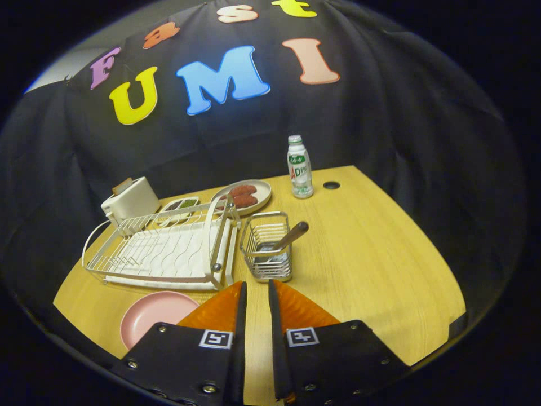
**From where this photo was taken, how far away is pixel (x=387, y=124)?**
Looks like 624 millimetres.

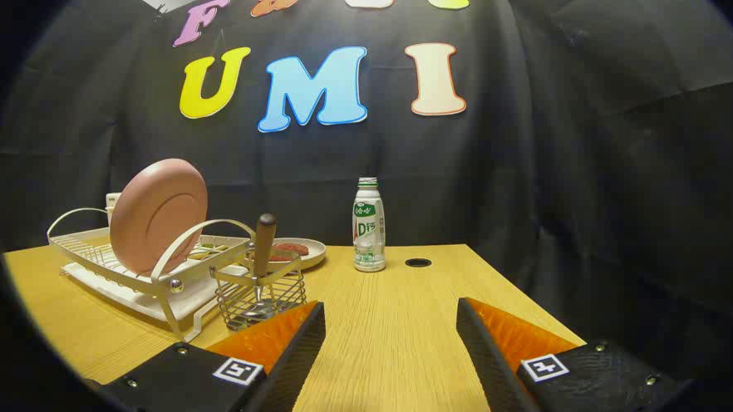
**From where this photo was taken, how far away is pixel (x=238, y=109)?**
Looks like 782 millimetres.

